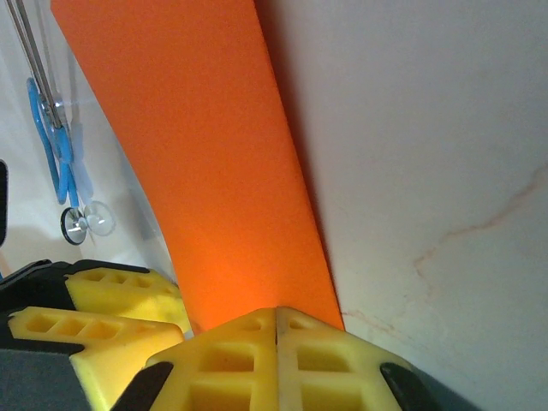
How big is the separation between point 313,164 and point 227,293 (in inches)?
2.68

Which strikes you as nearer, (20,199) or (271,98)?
(271,98)

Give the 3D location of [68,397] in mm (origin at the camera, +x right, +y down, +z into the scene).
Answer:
(-71, 66, 115)

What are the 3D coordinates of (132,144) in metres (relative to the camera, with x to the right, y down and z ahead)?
(-0.054, -0.024, 0.130)

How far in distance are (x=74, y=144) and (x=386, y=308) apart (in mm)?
333

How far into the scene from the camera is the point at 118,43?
106 mm

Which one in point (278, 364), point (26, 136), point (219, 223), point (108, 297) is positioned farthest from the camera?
point (26, 136)

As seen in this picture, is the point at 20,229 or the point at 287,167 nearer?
the point at 287,167

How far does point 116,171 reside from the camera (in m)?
0.209

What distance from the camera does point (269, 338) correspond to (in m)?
0.073

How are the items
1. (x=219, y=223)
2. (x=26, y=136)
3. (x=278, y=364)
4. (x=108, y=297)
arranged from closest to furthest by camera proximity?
1. (x=278, y=364)
2. (x=219, y=223)
3. (x=108, y=297)
4. (x=26, y=136)

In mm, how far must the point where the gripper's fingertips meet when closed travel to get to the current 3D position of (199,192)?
47

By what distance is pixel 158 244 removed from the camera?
0.176 meters

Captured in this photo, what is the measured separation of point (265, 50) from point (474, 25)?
0.038 metres

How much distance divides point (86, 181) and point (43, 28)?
0.128m

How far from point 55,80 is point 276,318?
12.25 inches

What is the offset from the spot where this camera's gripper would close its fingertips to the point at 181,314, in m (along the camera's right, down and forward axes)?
(-0.045, 0.019, 0.067)

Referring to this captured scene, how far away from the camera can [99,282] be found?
0.165 metres

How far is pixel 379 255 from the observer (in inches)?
2.38

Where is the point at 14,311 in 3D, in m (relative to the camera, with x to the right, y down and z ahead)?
(-0.107, 0.044, 0.139)

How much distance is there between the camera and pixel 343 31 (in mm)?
53

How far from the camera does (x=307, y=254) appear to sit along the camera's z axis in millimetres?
77

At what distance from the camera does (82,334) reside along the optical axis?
4.96 inches

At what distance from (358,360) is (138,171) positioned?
4.34 inches

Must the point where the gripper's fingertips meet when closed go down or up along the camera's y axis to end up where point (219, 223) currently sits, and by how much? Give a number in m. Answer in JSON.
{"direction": "up", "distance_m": 0.028}

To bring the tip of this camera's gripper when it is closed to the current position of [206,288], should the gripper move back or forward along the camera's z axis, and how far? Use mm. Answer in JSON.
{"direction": "forward", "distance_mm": 37}

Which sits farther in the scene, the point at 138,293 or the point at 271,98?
the point at 138,293
